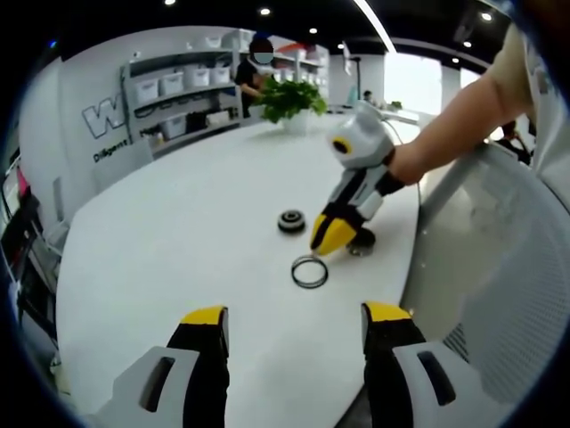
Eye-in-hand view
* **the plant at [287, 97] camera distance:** 29 inches
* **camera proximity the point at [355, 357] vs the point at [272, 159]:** The point at [355, 357]
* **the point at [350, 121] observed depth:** 8 inches
